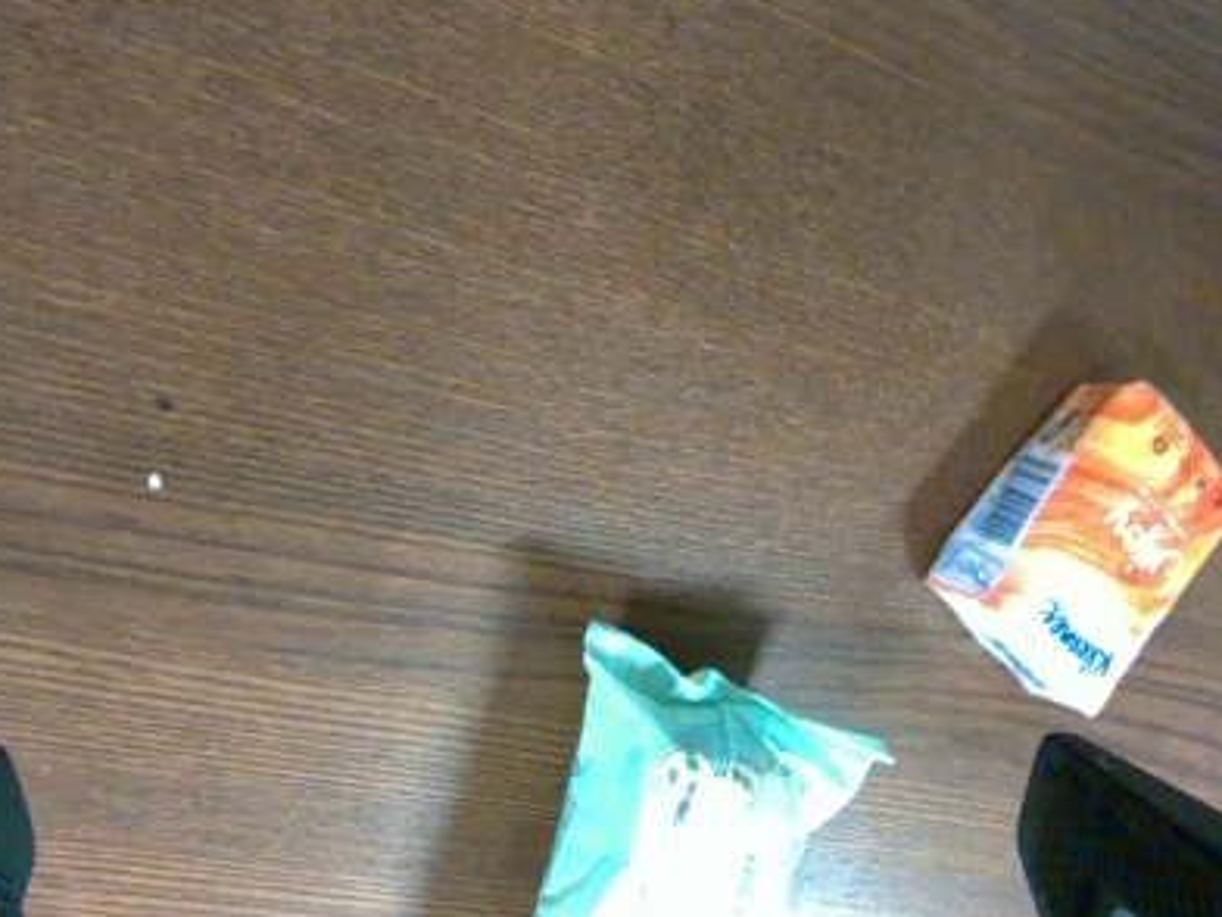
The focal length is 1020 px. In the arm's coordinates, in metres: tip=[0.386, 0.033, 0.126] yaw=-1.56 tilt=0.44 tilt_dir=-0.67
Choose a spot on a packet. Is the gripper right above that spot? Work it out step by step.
Packet: at (1073, 553)
Going straight down, the gripper lands at: (353, 521)
Gap right in the picture ≈ 0.179 m
Gap up in the picture ≈ -0.012 m
Picture right, in the arm's axes = (cos(yaw), sin(yaw)) = (cos(-1.56), sin(-1.56)) = (0.011, -1.000)
Picture up, in the arm's axes = (-sin(yaw), cos(yaw)) = (1.000, 0.011)
Move = gap right * picture right + gap up * picture up = 0.179 * (0.011, -1.000) + (-0.012) * (1.000, 0.011) = (-0.010, -0.179) m
Target = tip + move = (0.386, 0.033) + (-0.010, -0.179) = (0.376, -0.146) m
Length of the move = sqrt((-0.010)^2 + (-0.179)^2) = 0.179 m
Lined up (within 0.02 m)? 0.179 >= 0.02, so no
